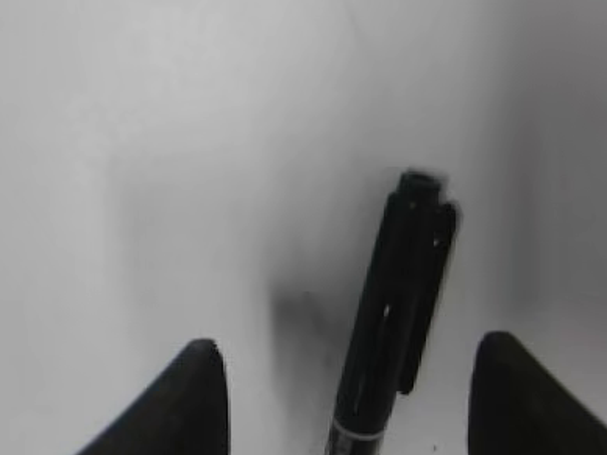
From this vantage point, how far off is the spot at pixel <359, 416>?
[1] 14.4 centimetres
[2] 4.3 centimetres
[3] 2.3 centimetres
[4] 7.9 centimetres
1
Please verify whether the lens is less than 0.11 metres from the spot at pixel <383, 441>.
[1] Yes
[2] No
2
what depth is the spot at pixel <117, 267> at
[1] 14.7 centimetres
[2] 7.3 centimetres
1
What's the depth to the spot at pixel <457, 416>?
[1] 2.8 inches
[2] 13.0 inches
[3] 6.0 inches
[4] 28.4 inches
3
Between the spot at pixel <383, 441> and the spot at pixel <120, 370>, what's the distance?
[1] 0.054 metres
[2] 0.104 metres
1
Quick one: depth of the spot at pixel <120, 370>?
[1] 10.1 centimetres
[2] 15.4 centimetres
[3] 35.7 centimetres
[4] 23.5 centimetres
2
